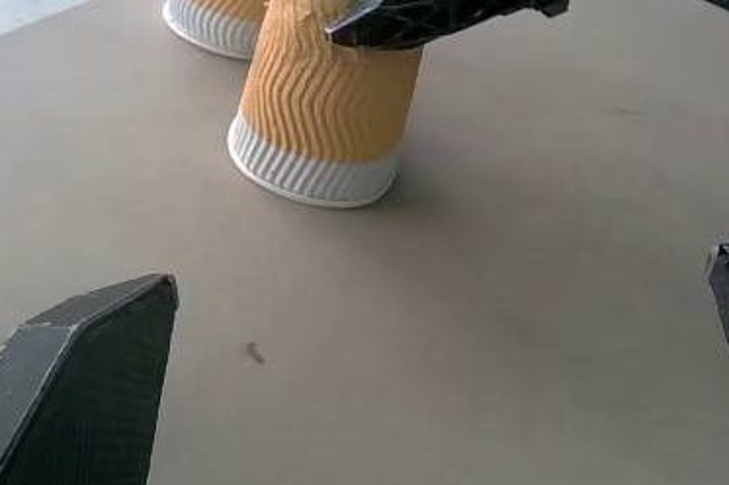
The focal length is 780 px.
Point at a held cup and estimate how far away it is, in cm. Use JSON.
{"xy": [327, 65], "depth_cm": 26.2}
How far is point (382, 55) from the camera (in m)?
0.263
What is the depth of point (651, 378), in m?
0.267
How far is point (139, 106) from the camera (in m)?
0.309
